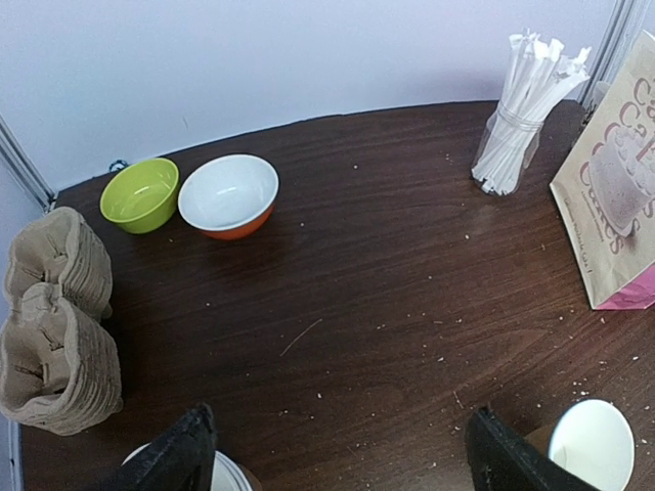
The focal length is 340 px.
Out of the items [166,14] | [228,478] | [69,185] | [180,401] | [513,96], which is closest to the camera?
[228,478]

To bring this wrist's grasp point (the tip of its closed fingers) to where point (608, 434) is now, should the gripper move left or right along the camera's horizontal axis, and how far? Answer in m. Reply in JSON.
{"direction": "right", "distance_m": 0.216}

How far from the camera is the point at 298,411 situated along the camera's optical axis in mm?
289

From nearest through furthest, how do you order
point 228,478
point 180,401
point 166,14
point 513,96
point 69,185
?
point 228,478, point 180,401, point 513,96, point 166,14, point 69,185

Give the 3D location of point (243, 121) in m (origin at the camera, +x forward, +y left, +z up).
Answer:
(0.518, 0.154, 0.219)

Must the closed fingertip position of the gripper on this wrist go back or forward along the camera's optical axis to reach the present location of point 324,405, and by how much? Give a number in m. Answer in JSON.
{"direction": "forward", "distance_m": 0.199}

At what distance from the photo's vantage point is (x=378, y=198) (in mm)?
431

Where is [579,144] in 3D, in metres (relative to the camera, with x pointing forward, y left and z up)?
(0.367, -0.325, 0.148)

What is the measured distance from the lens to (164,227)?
40.8 cm

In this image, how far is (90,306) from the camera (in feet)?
0.901

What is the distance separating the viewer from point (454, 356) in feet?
1.037

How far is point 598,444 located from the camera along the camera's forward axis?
0.628 feet

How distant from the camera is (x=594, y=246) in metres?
0.343

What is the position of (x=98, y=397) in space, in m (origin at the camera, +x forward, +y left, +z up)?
(0.219, 0.195, -0.116)

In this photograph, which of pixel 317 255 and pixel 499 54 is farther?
pixel 499 54

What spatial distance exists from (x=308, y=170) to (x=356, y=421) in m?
0.326

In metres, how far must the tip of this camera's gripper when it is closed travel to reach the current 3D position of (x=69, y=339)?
0.243

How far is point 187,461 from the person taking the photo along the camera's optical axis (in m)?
0.075

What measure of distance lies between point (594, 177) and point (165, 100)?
0.610 metres

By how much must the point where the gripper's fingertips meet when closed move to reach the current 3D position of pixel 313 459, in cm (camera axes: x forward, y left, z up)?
(17.1, 2.2, -12.6)

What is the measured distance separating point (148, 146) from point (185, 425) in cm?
55.0

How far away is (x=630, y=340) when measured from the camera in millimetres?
312

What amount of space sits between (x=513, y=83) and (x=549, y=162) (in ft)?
0.791

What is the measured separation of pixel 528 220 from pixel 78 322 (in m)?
0.516

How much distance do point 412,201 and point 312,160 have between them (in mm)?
154

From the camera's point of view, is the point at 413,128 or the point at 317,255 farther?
the point at 413,128

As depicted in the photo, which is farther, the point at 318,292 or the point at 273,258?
the point at 273,258
